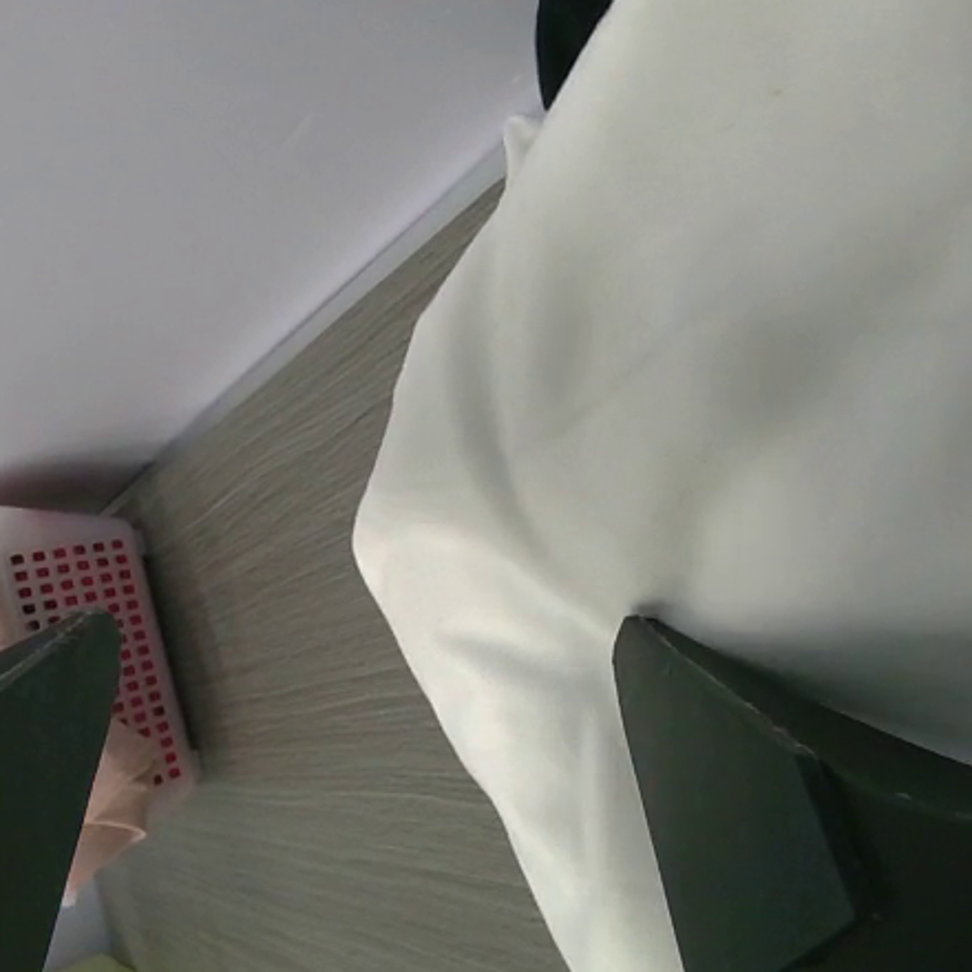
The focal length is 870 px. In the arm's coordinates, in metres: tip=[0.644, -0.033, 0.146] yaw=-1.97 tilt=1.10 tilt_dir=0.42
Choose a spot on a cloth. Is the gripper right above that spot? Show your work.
Cloth: pixel (741, 383)
Spot straight below the gripper: (492, 600)
Offset right in the picture: about 0.048 m
Offset up in the picture: about 0.044 m
Picture right, in the arm's axes = (cos(yaw), sin(yaw)) = (cos(-1.97), sin(-1.97)) = (-0.389, -0.921)
Picture up, in the arm's axes = (-sin(yaw), cos(yaw)) = (0.921, -0.389)
Move = offset right * picture right + offset up * picture up = 0.048 * (-0.389, -0.921) + 0.044 * (0.921, -0.389) = (0.022, -0.061) m
Target = tip + move = (0.644, -0.033) + (0.022, -0.061) = (0.666, -0.094) m
Length of the move = sqrt(0.022^2 + (-0.061)^2) = 0.065 m
Lined up (within 0.02 m)? 0.065 >= 0.02, so no
